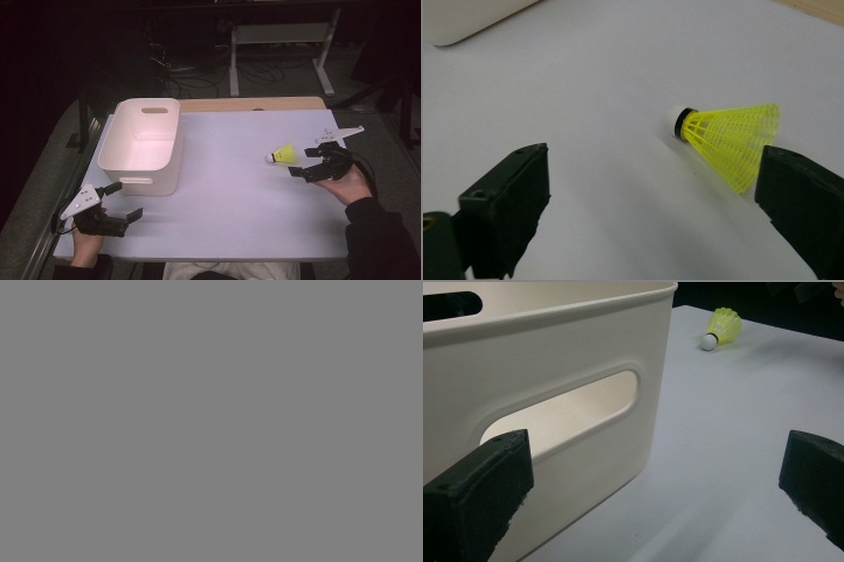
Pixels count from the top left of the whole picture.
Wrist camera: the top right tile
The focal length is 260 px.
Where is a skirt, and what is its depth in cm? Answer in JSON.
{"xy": [732, 140], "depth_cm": 16.0}
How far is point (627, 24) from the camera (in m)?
0.313
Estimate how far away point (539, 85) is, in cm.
27.0
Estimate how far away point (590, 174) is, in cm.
20.9
